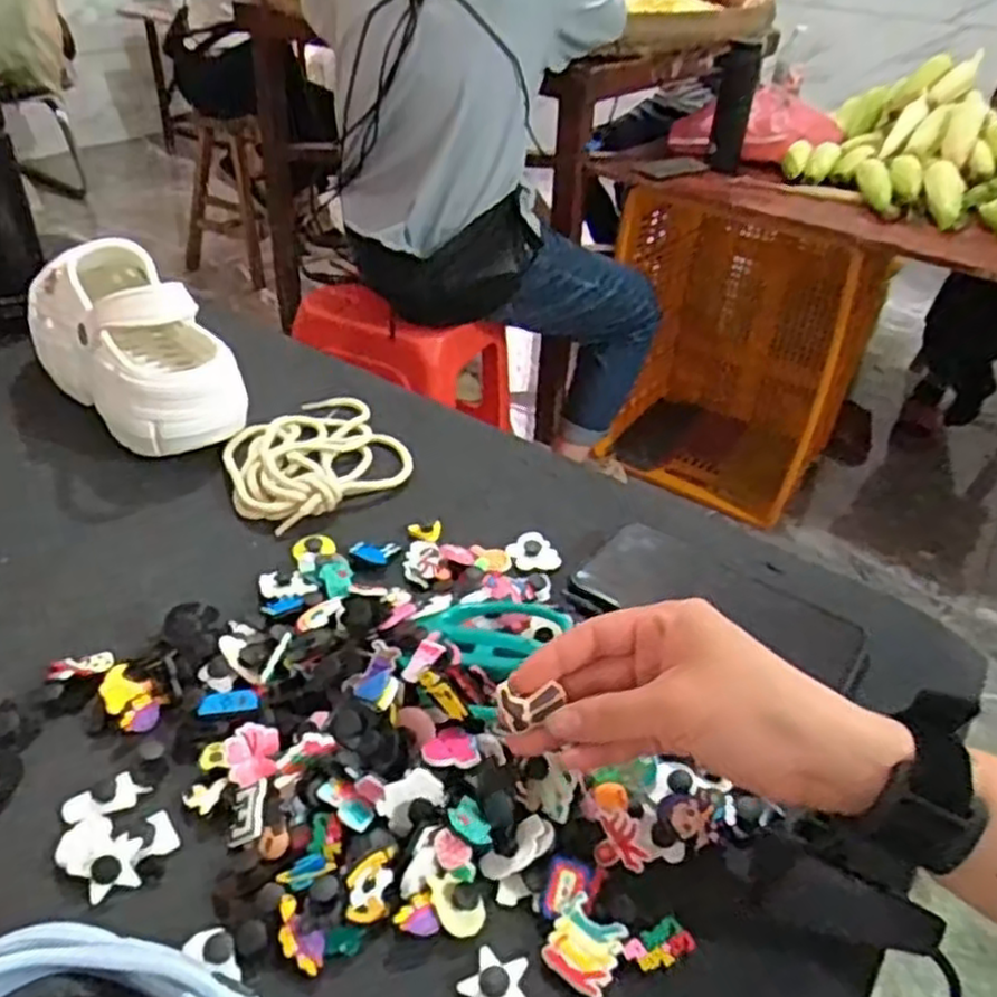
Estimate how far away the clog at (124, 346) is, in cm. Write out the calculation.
Edge pixels: (63, 252), (205, 448)
Real span: about 18.1 cm
Span in the image = sqrt((205 - 63)^2 + (448 - 252)^2) = 242 px
Focal length: about 830 px
Distance = focal length * real span / span in the image = 830 * 18.1 / 242 = 62.1 cm
